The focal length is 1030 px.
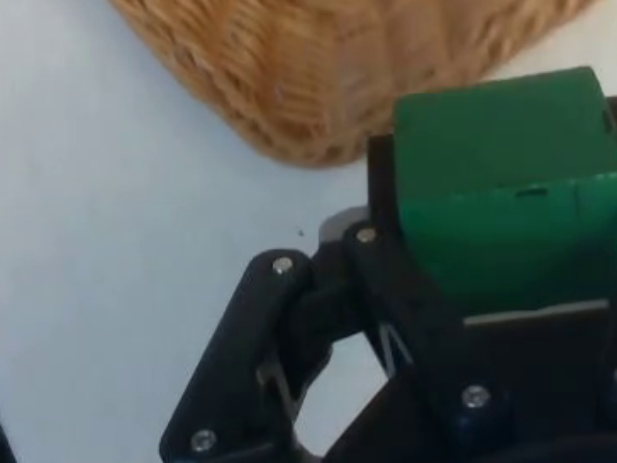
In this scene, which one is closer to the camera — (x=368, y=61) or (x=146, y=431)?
(x=368, y=61)

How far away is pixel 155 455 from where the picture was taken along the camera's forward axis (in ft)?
1.81

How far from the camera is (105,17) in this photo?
43.1cm

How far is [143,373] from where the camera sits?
52.4cm

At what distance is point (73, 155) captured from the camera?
465 mm

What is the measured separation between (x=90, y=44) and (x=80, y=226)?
3.48 inches

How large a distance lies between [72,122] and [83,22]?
0.05m

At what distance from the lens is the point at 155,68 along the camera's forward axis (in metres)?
0.44

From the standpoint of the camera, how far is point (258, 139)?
1.251 ft

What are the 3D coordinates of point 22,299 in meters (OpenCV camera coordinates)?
(-0.138, 0.033, 0.509)

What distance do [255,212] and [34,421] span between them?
18.2cm

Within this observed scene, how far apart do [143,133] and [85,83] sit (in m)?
0.03

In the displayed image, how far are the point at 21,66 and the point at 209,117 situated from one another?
80mm

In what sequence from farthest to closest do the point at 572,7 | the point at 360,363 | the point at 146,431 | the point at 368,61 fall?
1. the point at 146,431
2. the point at 360,363
3. the point at 368,61
4. the point at 572,7

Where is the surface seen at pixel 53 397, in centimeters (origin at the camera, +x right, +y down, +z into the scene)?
(-13.2, 8.6, 53.9)

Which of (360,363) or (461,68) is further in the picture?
(360,363)

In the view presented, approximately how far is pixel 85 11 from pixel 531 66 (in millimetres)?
181

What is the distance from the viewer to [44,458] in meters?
0.56

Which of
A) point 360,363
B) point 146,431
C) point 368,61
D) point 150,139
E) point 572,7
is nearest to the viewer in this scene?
point 572,7

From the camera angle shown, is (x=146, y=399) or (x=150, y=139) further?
(x=146, y=399)

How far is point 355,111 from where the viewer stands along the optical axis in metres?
0.38

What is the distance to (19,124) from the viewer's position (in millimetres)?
461

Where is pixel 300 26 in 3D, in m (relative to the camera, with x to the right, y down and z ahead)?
(-0.003, -0.078, 0.403)
